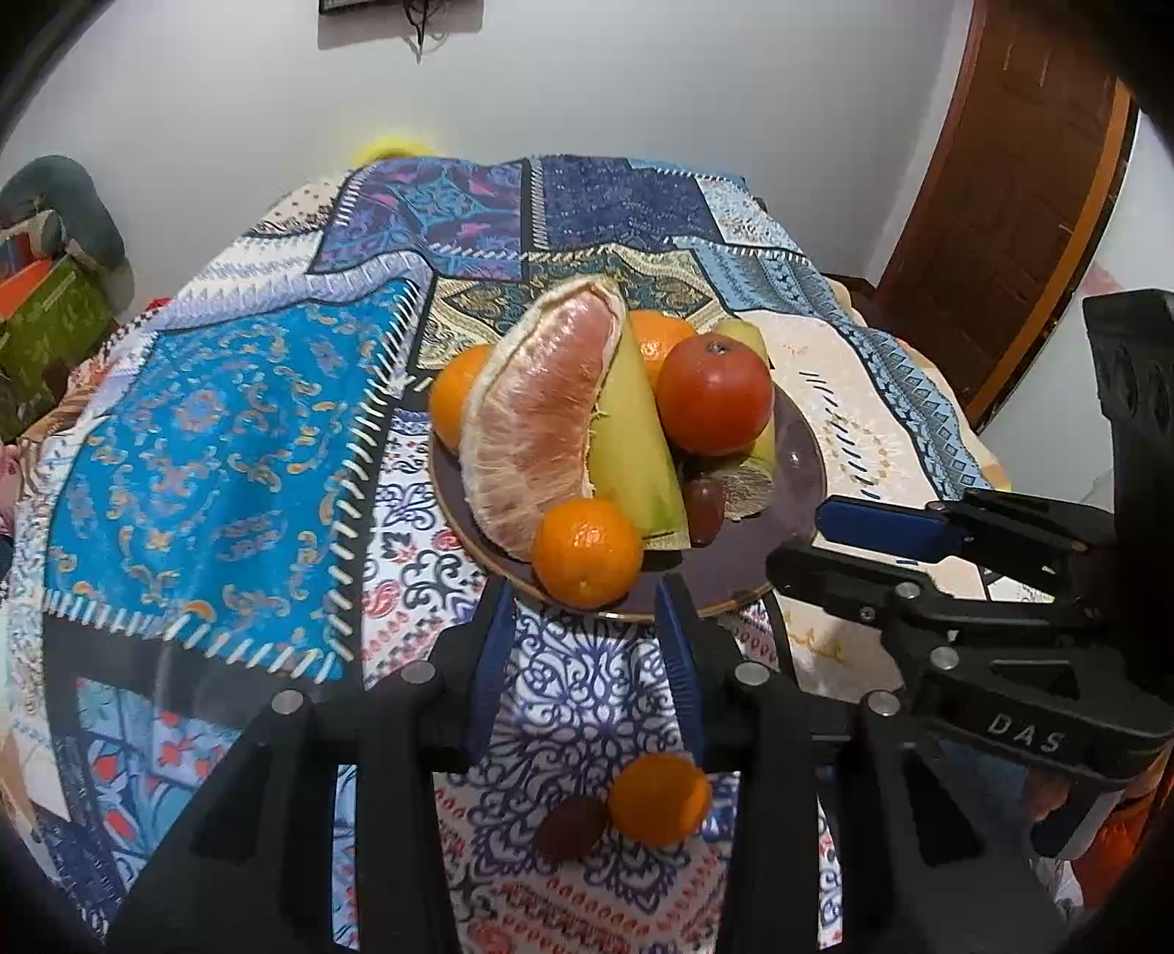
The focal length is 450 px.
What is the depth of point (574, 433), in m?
0.159
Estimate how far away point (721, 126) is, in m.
1.070
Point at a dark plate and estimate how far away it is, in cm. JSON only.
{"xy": [723, 574], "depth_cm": 17.3}
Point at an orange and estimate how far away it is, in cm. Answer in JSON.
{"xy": [588, 551], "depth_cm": 13.8}
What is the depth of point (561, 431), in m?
0.156
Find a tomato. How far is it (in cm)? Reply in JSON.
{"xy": [715, 392], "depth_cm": 15.5}
